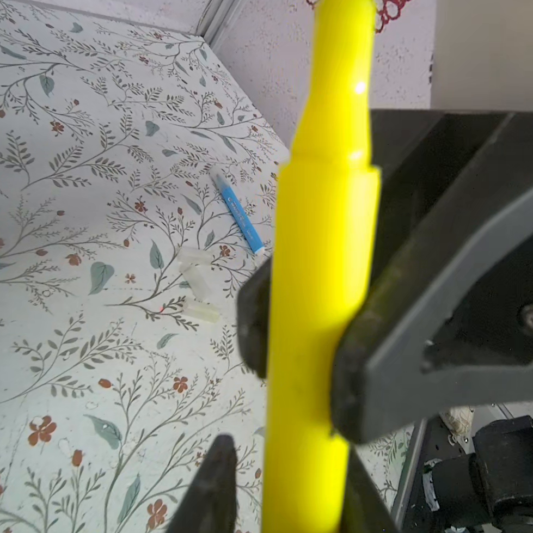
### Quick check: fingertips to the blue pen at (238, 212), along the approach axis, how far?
36.7 centimetres

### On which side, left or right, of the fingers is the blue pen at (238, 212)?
left

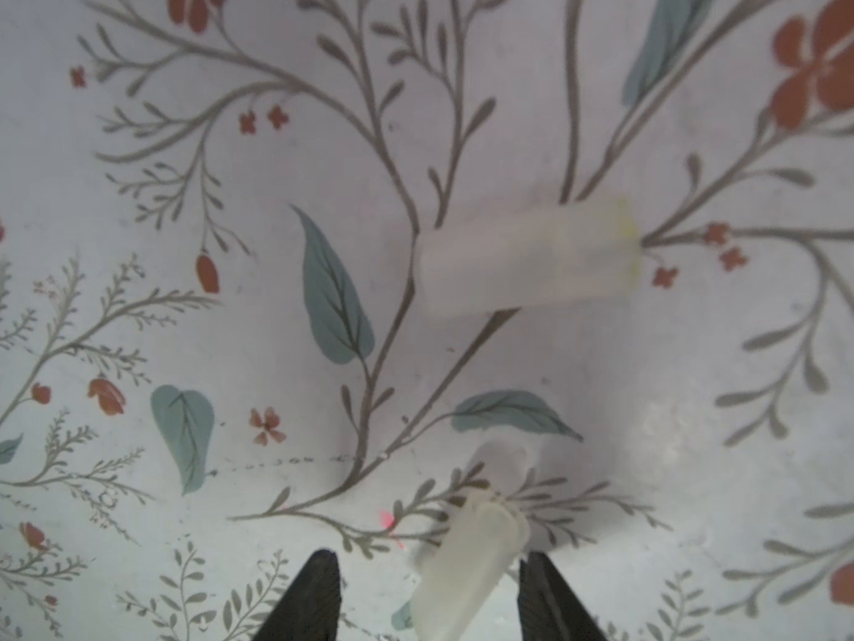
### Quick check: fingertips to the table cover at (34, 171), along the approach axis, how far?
4.2 centimetres

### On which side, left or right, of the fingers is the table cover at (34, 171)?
left

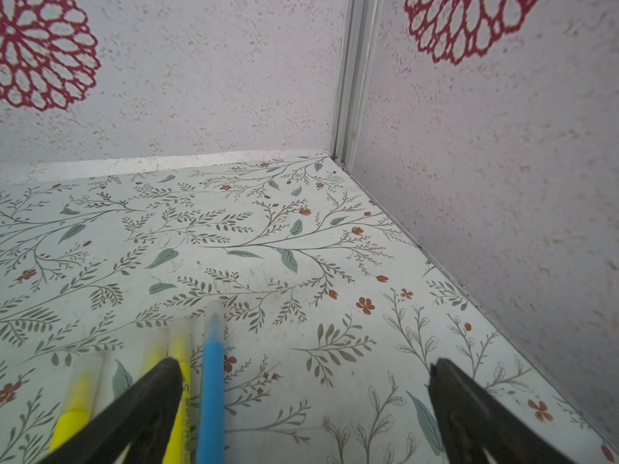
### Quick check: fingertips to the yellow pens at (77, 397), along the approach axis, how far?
3.9 centimetres

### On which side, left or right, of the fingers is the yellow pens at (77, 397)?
left

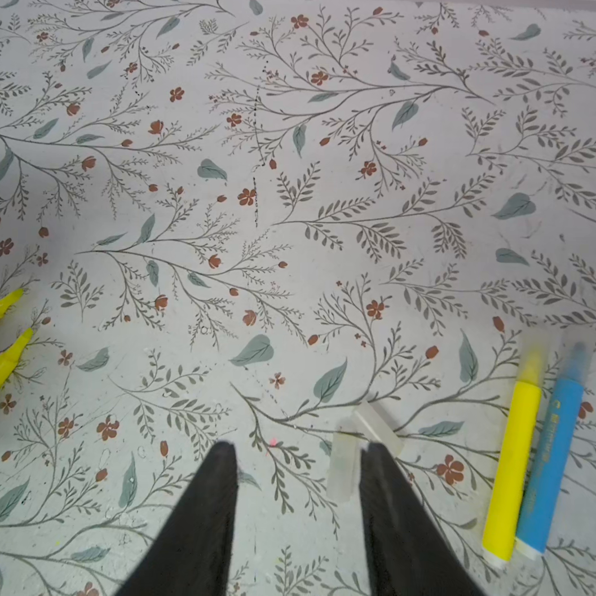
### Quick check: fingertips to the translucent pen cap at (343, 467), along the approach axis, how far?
10.1 centimetres

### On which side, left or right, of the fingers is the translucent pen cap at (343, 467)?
right

